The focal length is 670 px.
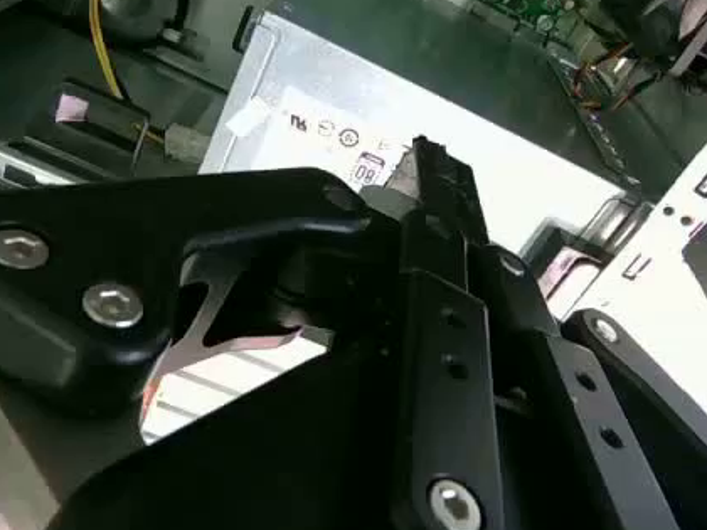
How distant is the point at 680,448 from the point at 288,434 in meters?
0.061

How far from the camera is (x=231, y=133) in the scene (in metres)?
0.221

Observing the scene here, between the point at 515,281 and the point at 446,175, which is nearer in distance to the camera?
the point at 515,281

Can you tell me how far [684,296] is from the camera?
43.6 centimetres

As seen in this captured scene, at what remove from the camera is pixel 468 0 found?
1.078 ft

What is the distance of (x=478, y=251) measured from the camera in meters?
0.128

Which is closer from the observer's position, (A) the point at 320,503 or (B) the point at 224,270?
(A) the point at 320,503

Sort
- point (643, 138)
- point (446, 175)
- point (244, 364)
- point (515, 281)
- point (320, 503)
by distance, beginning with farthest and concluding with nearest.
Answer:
point (244, 364)
point (643, 138)
point (446, 175)
point (515, 281)
point (320, 503)

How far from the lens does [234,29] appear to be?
352 millimetres

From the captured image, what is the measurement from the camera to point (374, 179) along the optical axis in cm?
22.6

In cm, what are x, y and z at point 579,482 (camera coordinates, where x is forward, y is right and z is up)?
(7.9, 2.7, -2.6)

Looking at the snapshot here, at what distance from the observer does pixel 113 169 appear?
23.3 centimetres

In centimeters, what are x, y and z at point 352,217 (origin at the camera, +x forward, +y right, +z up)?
(11.7, 0.0, 0.8)

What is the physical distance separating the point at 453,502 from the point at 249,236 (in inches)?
1.99

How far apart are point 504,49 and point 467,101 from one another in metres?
0.107

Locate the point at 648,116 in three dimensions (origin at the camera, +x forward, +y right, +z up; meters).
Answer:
(0.255, 0.117, 0.058)

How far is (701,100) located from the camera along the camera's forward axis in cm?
22.5

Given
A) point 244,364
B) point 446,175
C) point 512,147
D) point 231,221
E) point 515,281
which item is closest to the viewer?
point 231,221

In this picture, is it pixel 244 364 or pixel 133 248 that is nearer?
pixel 133 248

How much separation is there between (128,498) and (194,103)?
0.309 meters

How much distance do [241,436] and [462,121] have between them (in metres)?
0.159

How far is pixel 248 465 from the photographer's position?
0.234ft

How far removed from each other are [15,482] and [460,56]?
0.229 metres
